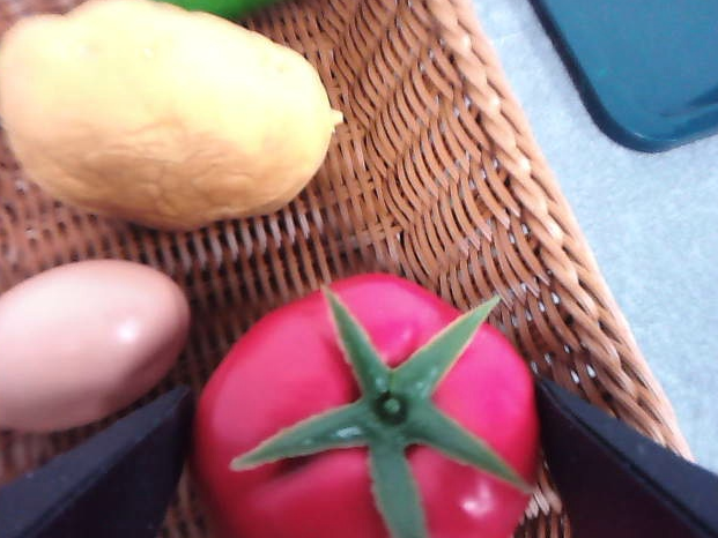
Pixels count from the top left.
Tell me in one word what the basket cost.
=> Unknown
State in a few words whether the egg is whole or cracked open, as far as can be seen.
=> Whole, no visible cracks
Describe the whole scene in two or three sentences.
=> A brown woven basket holds a red tomato with a green star-shaped stem, a smooth pinkish-brown egg and a lumpy yellow item, with a bit of something bright green at the top edge. Dark gripper fingers are on either side of the tomato. To the right of the basket, a dark teal object with a rounded corner rests on a pale grey-blue surface.
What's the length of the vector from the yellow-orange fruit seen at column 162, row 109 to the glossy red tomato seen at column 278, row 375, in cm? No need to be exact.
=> 8 cm.
